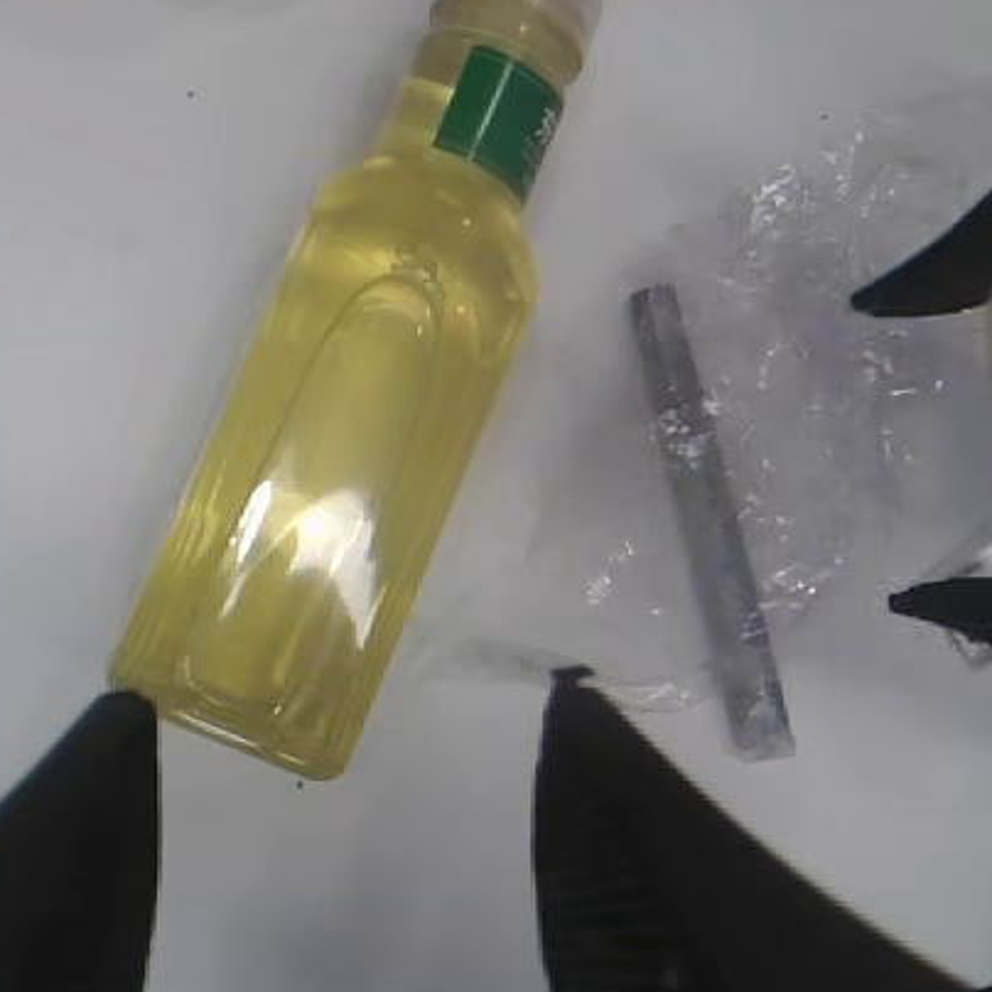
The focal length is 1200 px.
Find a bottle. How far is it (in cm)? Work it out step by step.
Pixel: (288, 570)
Opposite edges: (272, 297), (497, 389)
Apparent size = √((497 - 272)² + (389 - 297)²) = 243 px
Real size ≈ 5.7 cm
Distance = focal length · real size / apparent size = 1200 · 5.7 / 243 = 28.1 cm
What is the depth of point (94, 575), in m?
0.318
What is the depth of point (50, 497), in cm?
31.9
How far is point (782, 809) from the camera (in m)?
0.330
